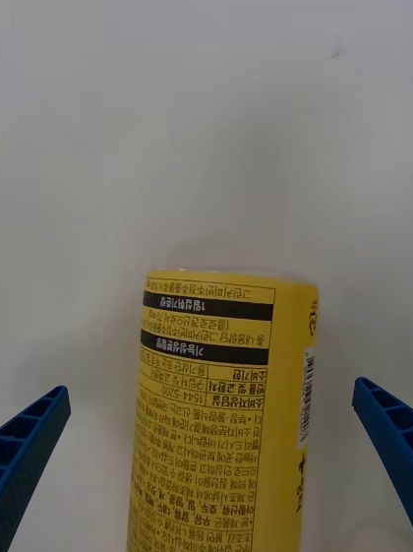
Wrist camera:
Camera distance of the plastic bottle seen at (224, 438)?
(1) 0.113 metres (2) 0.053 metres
(1) 0.113 metres
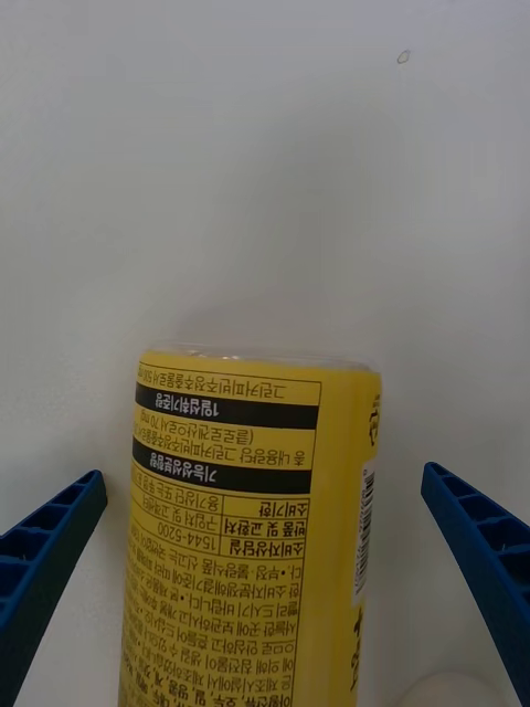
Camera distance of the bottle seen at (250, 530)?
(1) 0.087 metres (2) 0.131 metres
(1) 0.087 metres
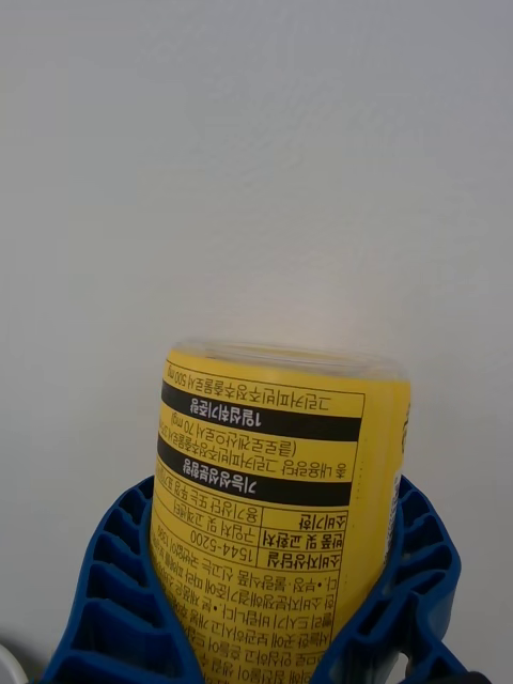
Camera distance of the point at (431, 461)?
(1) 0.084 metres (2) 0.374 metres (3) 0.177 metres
(3) 0.177 metres
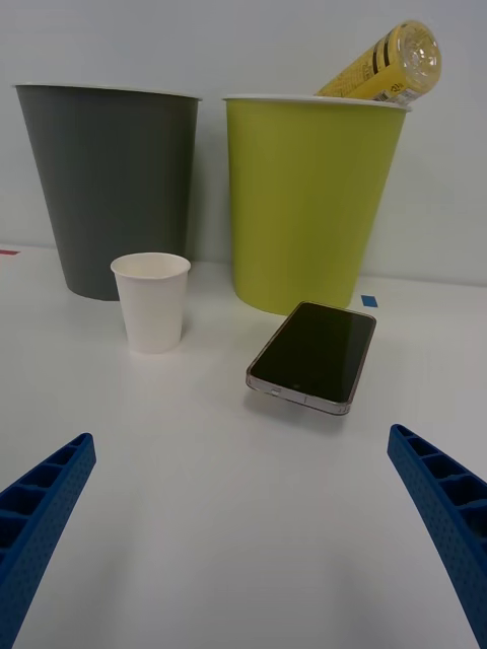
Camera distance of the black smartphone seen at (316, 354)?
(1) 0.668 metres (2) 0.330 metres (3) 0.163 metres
(2) 0.330 metres
